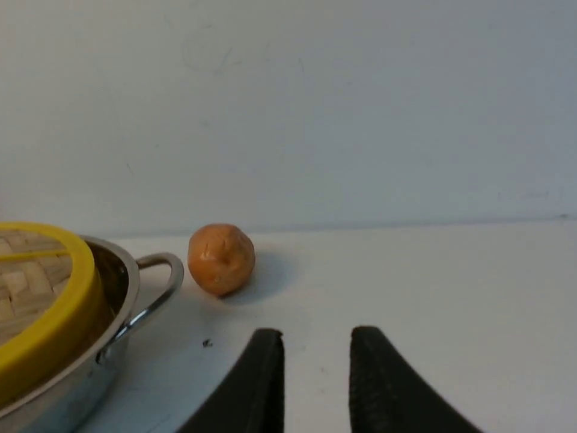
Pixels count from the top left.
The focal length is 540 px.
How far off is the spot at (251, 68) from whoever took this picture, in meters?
It's 0.541 m away.

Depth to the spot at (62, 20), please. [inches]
Approximately 21.5 in.

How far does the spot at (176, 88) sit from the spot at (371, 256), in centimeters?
About 26.2 cm, straight-line.

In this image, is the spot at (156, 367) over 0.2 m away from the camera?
yes

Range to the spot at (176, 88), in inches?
About 22.2 in from the camera.

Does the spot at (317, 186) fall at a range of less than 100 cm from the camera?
yes

